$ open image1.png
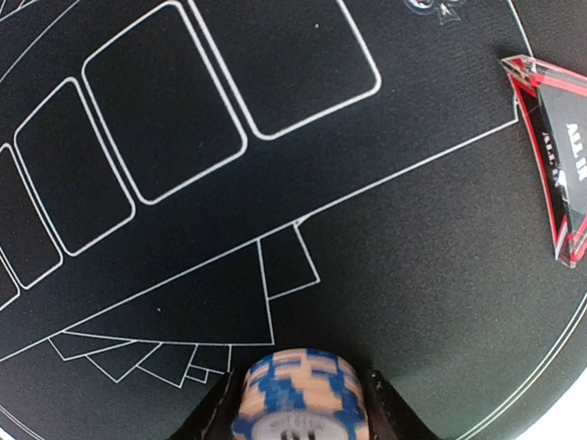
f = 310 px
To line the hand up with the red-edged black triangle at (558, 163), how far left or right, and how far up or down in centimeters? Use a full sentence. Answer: The end effector points straight at the red-edged black triangle at (558, 163) after shifting 8 cm to the right and 8 cm up.
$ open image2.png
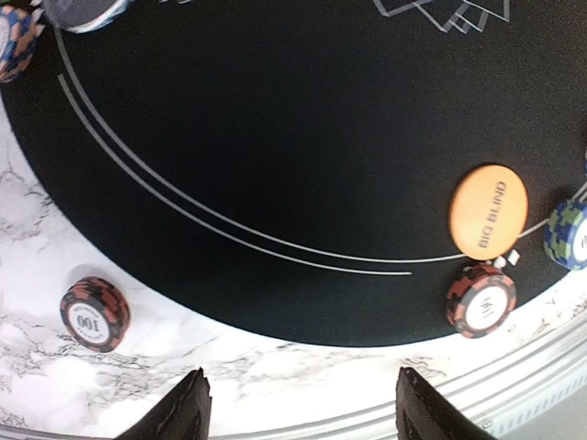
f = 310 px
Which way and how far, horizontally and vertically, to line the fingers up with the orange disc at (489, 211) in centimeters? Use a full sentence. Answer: The end effector points straight at the orange disc at (489, 211) after shifting 9 cm to the right and 4 cm up.
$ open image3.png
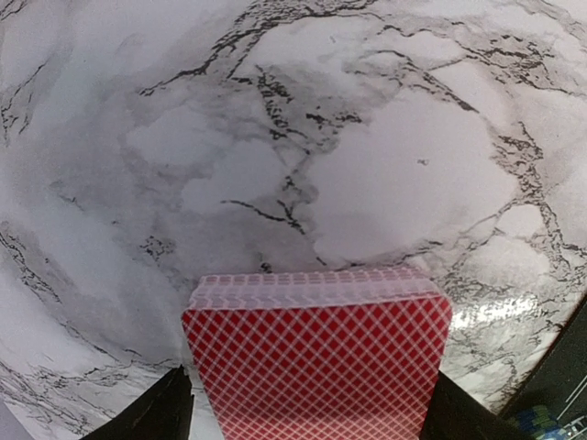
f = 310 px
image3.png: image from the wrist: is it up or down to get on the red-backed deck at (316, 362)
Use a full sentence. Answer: In the camera picture, the jaws need to travel toward the red-backed deck at (316, 362) by going up.
